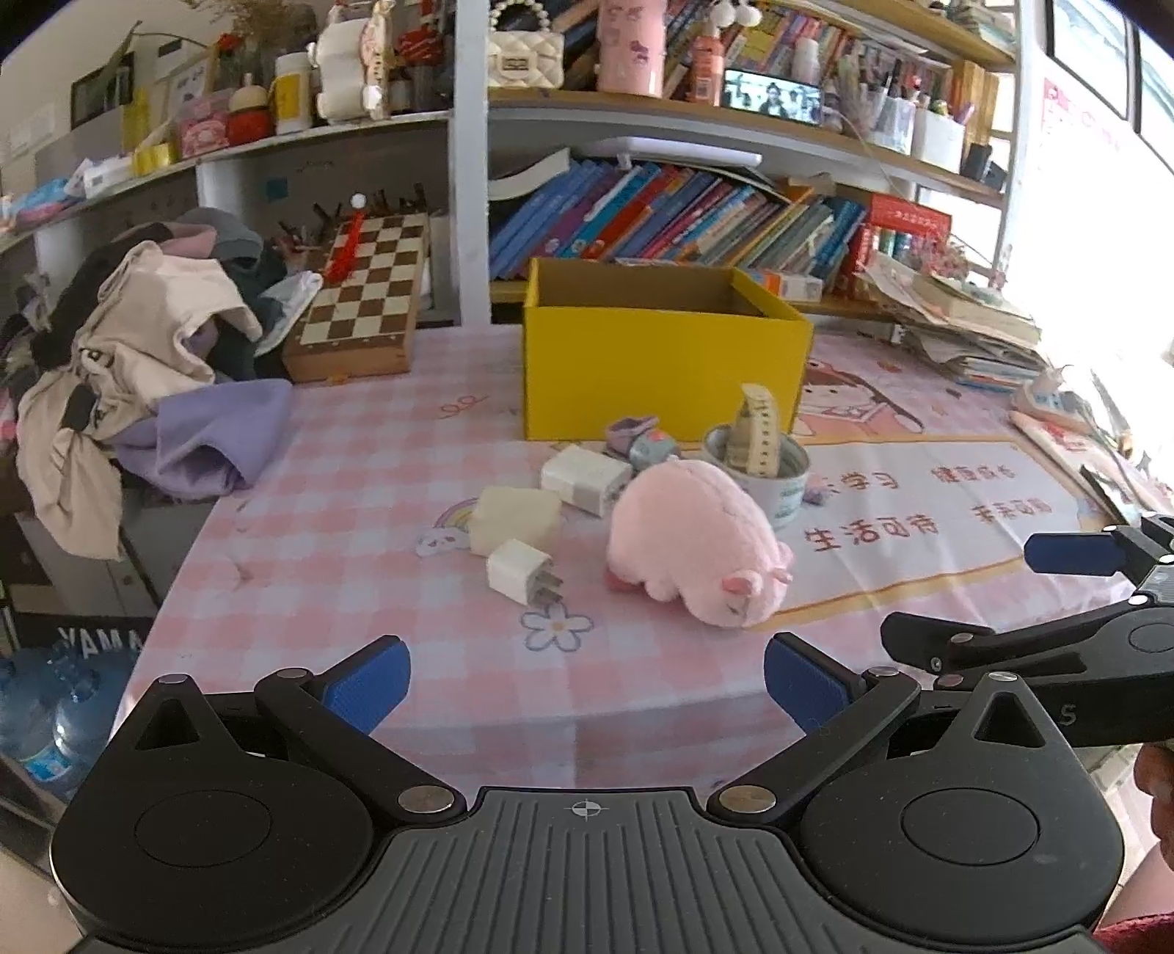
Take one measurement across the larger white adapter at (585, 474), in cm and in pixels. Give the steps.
Physical span ≈ 4.5 cm
Opposite edges: (572, 506), (595, 451)
Span in the image = √((595 - 572)² + (506 - 451)²) = 60 px
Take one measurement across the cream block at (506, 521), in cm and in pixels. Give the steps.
Physical span ≈ 5.8 cm
Opposite edges: (467, 521), (559, 521)
Span in the image = 559 - 467 = 92 px
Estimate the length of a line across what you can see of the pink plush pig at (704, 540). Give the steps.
Physical span ≈ 10.8 cm
Opposite edges: (614, 503), (793, 578)
Span in the image = √((793 - 614)² + (578 - 503)²) = 194 px
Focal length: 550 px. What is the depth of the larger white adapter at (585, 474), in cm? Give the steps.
Distance from the camera = focal length × physical span / span in the image = 550 × 4.5 / 60 = 41.2 cm
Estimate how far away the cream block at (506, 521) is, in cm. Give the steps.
Distance from the camera = focal length × physical span / span in the image = 550 × 5.8 / 92 = 34.7 cm
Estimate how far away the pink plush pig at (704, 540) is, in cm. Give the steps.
Distance from the camera = focal length × physical span / span in the image = 550 × 10.8 / 194 = 30.6 cm
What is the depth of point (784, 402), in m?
0.461
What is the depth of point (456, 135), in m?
0.558
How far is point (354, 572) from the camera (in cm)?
32.8
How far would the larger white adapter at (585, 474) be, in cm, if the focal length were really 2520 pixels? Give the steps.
Distance from the camera = focal length × physical span / span in the image = 2520 × 4.5 / 60 = 189.0 cm
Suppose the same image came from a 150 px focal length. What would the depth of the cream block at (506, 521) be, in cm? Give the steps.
Distance from the camera = focal length × physical span / span in the image = 150 × 5.8 / 92 = 9.5 cm
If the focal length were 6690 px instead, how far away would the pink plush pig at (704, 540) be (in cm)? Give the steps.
Distance from the camera = focal length × physical span / span in the image = 6690 × 10.8 / 194 = 372.4 cm
